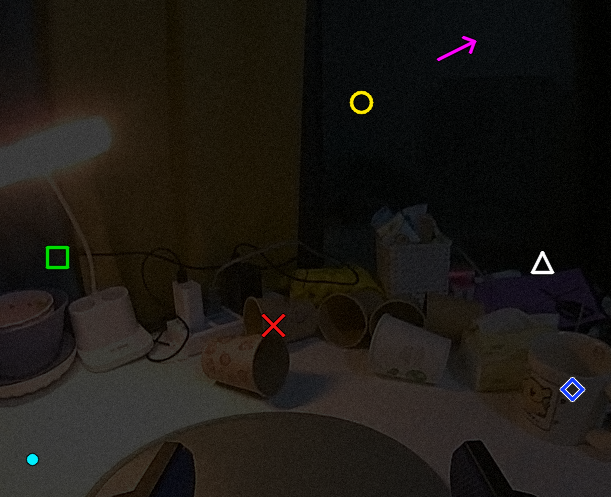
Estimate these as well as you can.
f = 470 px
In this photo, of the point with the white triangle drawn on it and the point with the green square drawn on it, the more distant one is the point with the white triangle drawn on it.
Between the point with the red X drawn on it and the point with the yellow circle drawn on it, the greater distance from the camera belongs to the point with the yellow circle drawn on it.
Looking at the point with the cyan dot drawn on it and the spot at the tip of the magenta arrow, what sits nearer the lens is the point with the cyan dot drawn on it.
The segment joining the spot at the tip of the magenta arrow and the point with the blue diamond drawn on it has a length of 32.7 inches.
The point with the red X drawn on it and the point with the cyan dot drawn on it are 12.9 inches apart.
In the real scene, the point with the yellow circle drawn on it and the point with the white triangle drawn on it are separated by 27.8 inches, point to point.
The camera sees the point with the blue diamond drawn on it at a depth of 14.3 inches.
